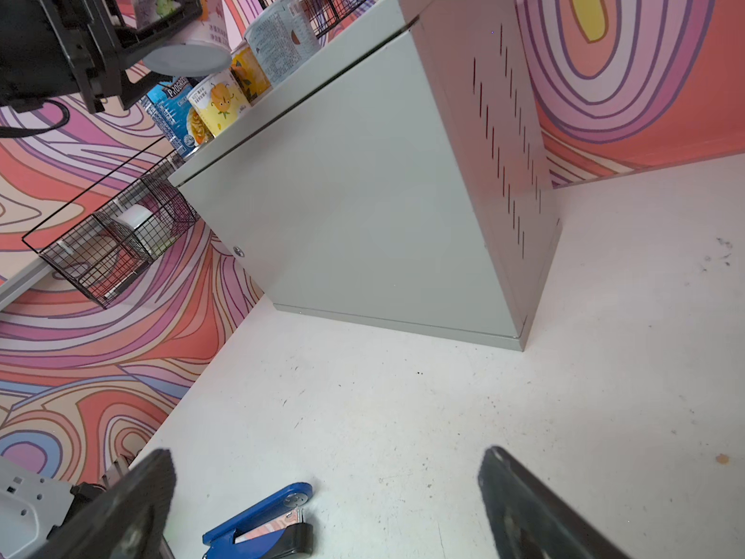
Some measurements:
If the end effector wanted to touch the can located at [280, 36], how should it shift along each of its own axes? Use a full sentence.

In the gripper frame, the offset from the fingertips to the can located at [280, 36] is 4.5 cm to the left, 15.6 cm up and 36.4 cm forward.

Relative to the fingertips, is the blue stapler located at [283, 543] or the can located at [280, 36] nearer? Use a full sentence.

Checking the blue stapler located at [283, 543] against the can located at [280, 36], the one nearer my gripper is the blue stapler.

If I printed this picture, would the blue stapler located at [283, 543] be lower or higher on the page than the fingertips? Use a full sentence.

In the picture, the blue stapler located at [283, 543] appears lower than the fingertips.

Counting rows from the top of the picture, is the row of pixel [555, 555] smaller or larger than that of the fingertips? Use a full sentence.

The row number is larger for pixel [555, 555].

